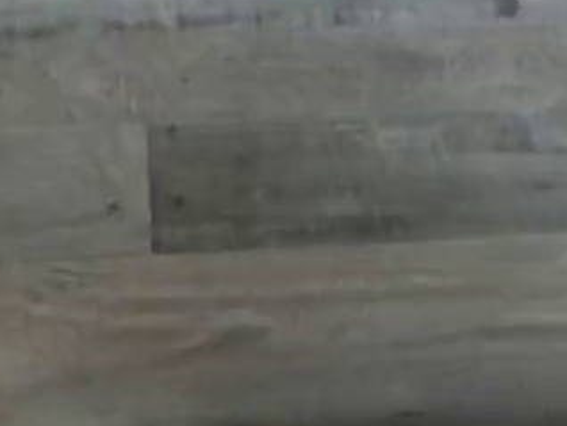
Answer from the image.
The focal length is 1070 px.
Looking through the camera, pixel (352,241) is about 27.1 in away.
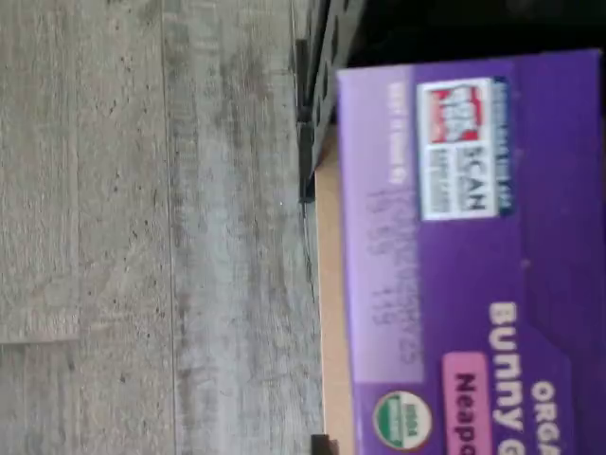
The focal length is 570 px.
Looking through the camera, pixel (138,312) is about 14.3 in away.
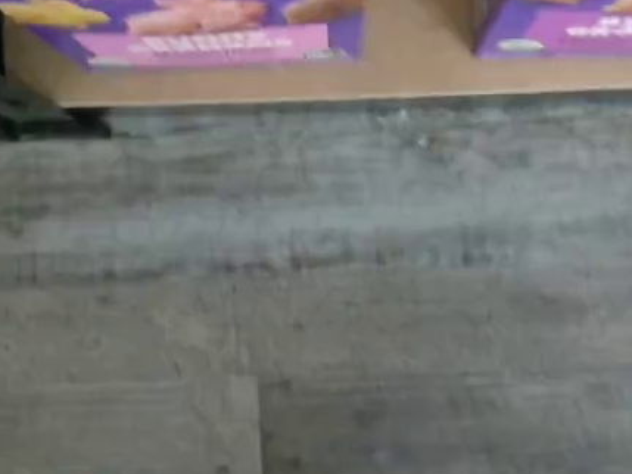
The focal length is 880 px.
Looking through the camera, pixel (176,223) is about 20.7 in away.
